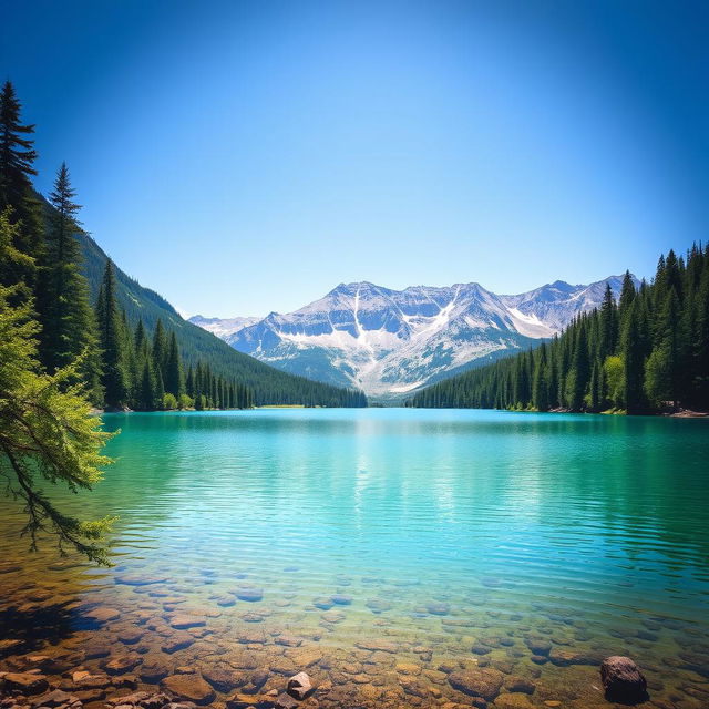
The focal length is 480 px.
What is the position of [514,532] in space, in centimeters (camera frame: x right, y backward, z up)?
(633, -1908, -703)

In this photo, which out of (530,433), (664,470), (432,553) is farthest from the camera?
(530,433)

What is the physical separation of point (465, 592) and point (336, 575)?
12.0 ft

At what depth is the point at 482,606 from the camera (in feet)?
38.1

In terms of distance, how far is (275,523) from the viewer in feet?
66.5

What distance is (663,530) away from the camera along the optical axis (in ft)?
61.8

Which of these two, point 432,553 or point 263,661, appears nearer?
point 263,661

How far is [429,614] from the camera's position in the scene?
437 inches

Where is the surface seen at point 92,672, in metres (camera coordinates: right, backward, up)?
(-4.41, -8.12, -5.36)

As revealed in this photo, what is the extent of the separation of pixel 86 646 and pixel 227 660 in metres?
2.77

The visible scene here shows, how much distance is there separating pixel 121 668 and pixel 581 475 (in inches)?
1252

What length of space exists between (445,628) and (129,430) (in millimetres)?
67759

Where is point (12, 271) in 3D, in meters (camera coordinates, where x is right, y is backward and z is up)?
(-30.05, -42.41, 7.26)

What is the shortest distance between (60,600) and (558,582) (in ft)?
41.8

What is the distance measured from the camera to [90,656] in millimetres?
8719

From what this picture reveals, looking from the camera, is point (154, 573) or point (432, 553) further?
point (432, 553)

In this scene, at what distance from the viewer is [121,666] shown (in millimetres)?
8383

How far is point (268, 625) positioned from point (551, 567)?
903cm

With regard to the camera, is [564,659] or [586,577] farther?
[586,577]

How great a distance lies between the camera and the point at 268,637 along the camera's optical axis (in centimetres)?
971

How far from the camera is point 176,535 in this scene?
17.8 m

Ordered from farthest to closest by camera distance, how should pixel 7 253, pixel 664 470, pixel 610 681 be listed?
pixel 664 470, pixel 7 253, pixel 610 681

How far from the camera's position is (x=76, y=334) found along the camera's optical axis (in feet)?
211
